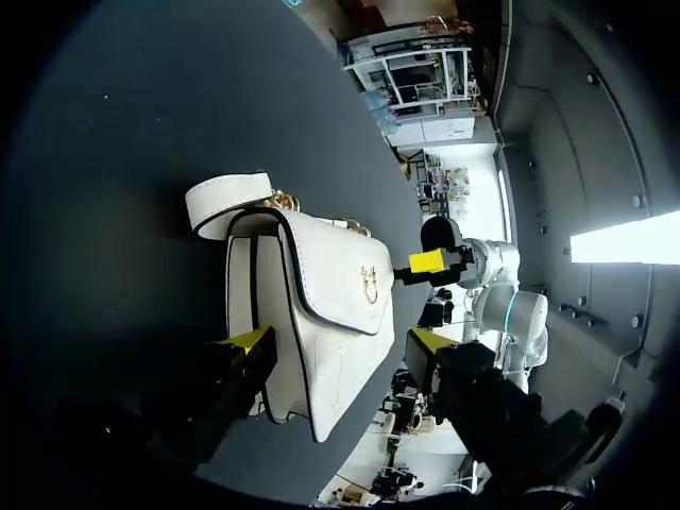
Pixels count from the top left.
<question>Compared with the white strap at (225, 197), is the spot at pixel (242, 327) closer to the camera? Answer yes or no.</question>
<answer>no</answer>
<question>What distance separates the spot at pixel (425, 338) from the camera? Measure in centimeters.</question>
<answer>around 9.0 centimeters</answer>
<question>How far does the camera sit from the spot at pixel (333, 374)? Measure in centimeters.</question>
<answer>around 12.5 centimeters</answer>
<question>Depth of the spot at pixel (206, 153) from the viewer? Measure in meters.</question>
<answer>around 0.111 meters</answer>
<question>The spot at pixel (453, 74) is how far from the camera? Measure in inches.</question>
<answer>around 96.1 inches</answer>
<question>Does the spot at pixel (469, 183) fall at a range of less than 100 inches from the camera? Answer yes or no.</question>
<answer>no</answer>
